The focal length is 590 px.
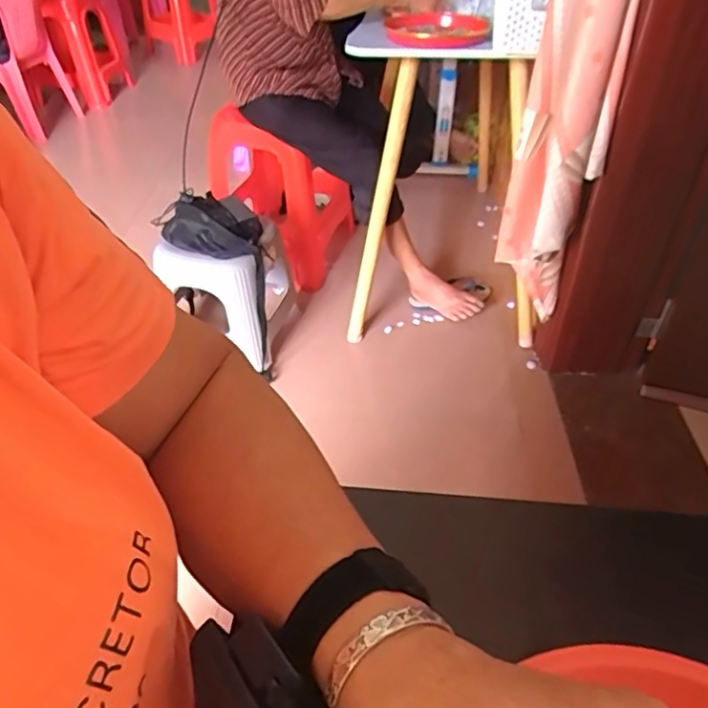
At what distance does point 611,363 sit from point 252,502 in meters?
1.547

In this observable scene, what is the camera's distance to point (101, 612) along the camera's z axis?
0.666 feet

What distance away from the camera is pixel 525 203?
121.1cm

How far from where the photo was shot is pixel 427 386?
62.68 inches

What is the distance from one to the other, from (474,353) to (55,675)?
4.834 feet

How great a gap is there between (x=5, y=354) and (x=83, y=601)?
86mm

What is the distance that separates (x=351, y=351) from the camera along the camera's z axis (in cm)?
172.1

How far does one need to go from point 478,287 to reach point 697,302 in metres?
0.567

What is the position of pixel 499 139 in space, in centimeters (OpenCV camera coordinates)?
(53.9, -79.5, 217.6)

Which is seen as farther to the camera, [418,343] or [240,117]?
[418,343]

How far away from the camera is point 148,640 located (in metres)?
0.216

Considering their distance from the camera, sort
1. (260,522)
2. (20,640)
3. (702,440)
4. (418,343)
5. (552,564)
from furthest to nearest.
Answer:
(418,343), (702,440), (552,564), (260,522), (20,640)

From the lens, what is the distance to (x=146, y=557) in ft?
0.742

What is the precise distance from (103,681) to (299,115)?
55.20 inches

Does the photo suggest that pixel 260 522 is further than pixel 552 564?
No

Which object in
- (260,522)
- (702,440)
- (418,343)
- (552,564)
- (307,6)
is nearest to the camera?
(260,522)

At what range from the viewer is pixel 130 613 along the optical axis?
21.1cm

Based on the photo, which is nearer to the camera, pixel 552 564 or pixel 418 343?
pixel 552 564

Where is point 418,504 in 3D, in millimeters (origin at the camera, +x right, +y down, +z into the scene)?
(38, 88, 349)

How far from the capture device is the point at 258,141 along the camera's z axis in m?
1.513

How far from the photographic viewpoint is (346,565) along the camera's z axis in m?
0.234

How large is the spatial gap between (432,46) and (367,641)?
123.3 cm

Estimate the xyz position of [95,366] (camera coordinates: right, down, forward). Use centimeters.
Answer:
(-10.6, 0.5, 24.1)
